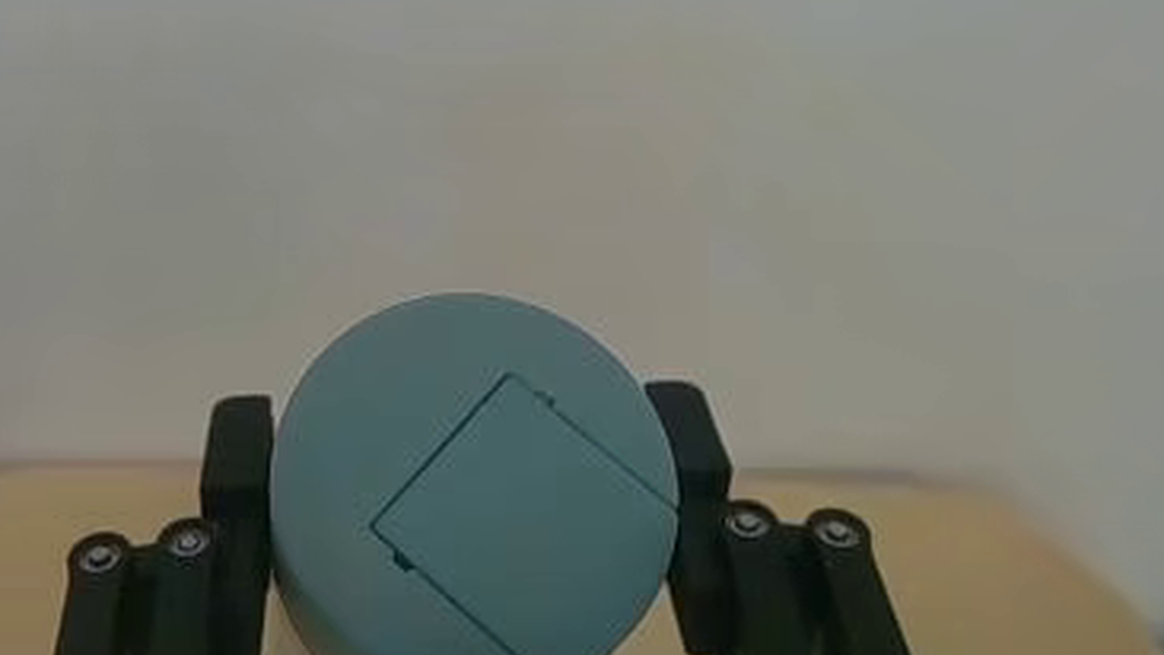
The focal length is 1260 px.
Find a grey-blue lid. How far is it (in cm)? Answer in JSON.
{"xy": [469, 481], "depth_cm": 14.4}
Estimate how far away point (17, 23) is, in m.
0.289
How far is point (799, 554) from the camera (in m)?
0.146
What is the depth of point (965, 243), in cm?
32.5
